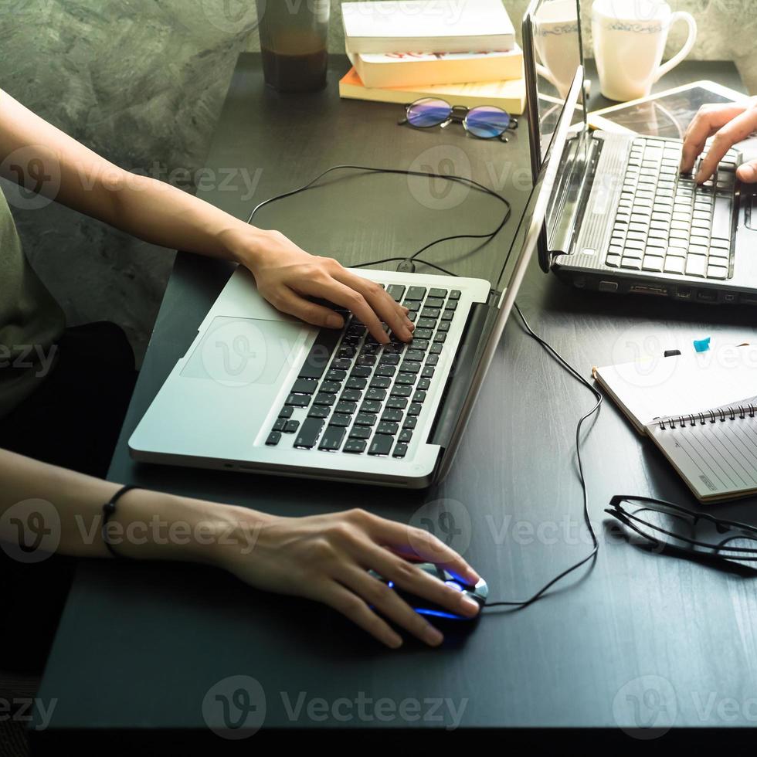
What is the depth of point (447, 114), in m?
1.39
